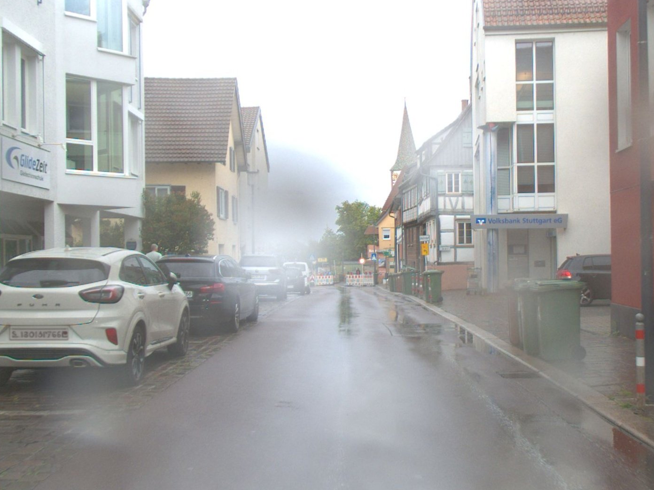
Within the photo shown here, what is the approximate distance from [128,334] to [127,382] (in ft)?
1.64

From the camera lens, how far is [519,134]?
27.5 metres

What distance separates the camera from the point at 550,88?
89.2 ft

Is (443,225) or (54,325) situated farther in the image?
(443,225)

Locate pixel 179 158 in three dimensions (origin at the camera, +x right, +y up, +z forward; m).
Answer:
(-7.43, 4.14, 38.80)

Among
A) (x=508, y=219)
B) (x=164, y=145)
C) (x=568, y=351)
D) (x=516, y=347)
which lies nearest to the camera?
(x=568, y=351)

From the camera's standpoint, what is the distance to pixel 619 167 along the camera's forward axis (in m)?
13.3

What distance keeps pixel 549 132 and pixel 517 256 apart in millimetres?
4886

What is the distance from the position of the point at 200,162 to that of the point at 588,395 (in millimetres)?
32351

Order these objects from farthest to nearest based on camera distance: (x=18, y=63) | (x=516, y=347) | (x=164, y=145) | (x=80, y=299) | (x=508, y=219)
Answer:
(x=164, y=145) > (x=508, y=219) > (x=18, y=63) > (x=516, y=347) > (x=80, y=299)

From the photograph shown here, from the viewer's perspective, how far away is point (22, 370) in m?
8.18

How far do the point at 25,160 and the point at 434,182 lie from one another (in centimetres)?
2662

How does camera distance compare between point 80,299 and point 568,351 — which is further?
point 568,351

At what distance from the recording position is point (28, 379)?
8256mm

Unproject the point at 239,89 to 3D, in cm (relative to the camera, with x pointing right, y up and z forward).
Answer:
(-504, 853, 4421)

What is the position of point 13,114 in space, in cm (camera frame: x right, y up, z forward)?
(-772, 307, 1923)

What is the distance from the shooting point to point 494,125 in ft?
89.4

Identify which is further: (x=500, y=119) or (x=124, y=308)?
(x=500, y=119)

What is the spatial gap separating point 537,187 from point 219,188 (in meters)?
17.0

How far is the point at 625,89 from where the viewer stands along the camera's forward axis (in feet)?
43.4

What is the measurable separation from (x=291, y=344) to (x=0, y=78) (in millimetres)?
10435

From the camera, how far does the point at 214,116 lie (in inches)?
1628

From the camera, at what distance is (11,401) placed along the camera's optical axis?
28.2 ft
